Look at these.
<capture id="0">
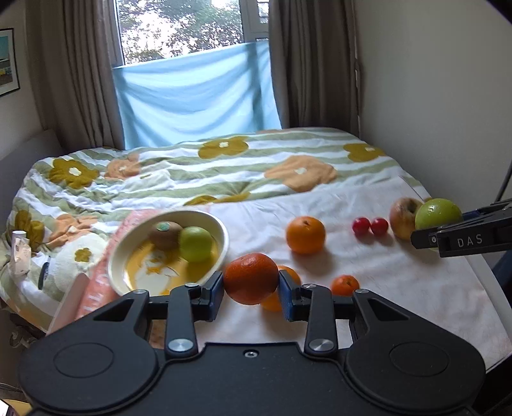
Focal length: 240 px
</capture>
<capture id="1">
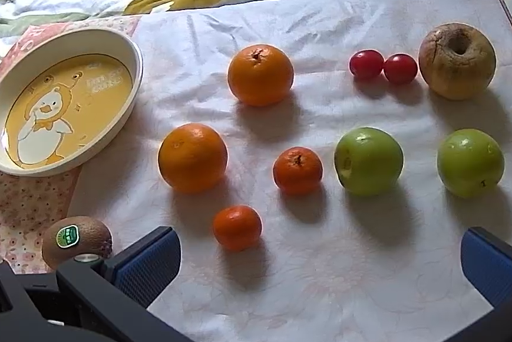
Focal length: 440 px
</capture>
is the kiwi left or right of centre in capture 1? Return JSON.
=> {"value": "left"}
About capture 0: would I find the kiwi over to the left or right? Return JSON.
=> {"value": "left"}
